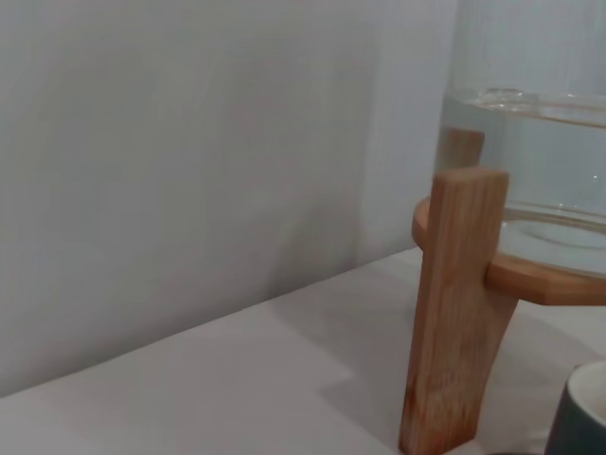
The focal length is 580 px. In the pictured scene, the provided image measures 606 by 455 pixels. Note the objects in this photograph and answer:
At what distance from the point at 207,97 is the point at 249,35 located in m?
0.047

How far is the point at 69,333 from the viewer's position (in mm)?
340

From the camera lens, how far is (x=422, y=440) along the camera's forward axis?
10.76 inches

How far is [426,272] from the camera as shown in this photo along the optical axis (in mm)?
250

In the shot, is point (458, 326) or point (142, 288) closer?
point (458, 326)

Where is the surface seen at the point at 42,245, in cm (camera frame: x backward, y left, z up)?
(-31.3, 13.7, -0.9)

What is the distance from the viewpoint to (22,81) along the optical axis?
280mm

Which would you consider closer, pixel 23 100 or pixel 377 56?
pixel 23 100

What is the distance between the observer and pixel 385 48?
1.460 feet

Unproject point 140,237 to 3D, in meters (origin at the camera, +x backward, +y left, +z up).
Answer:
(-0.351, 0.095, -0.004)

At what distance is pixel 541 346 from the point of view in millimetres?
392

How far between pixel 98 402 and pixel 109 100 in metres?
0.162

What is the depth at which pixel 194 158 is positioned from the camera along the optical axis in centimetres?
35.9

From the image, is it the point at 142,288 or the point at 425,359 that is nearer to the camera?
the point at 425,359

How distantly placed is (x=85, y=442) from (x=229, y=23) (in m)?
0.243

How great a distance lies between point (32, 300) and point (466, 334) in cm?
22.9

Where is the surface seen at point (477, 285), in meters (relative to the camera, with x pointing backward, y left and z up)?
(-0.258, -0.080, -0.025)

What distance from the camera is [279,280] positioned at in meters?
0.447

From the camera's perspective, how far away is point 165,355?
354 mm

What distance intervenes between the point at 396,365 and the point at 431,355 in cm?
10.7

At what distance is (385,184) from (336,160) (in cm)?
7.2
